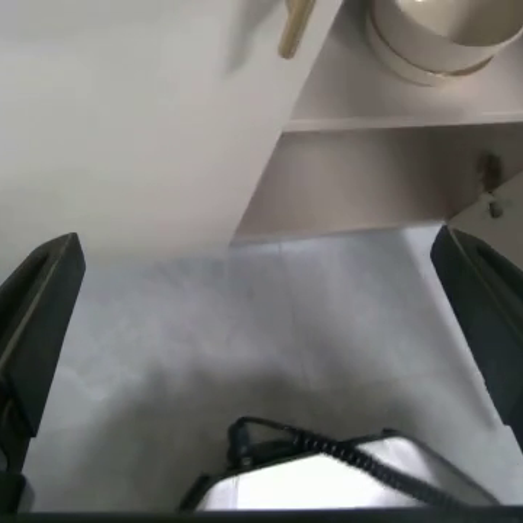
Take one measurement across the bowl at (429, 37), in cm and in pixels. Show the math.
Actual span ≈ 12.1 cm
Opposite edges: (381, 37), (519, 37)
Span in the image = 519 - 381 = 138 px
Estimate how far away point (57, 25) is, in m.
0.26
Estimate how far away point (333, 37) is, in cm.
48.0
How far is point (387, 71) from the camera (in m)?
0.48
